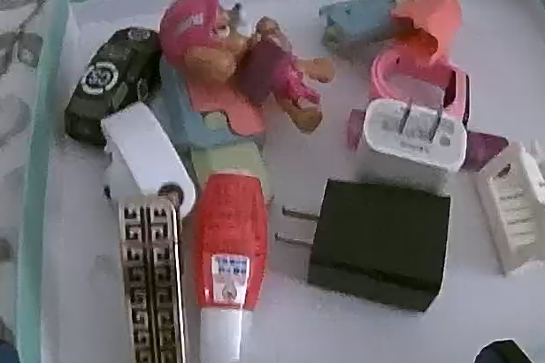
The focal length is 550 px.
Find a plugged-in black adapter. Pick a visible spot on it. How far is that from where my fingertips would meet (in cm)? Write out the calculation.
Where the fingertips would meet: pixel (246, 332), depth ≈ 12.9 cm
Plugged-in black adapter: pixel (381, 240), depth ≈ 19.9 cm
Ahead = object depth - fingertip depth = 19.9 - 12.9 = 7.0 cm
Right of the fingertips ≈ 5.1 cm
Down from the fingertips ≈ -1.5 cm
Distance = √(ahead² + right² + down²) = √(7.0² + 5.1² + (-1.5)²) = 8.8 cm
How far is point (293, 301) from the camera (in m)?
0.217
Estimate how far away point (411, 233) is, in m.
0.199
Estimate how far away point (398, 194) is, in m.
0.208
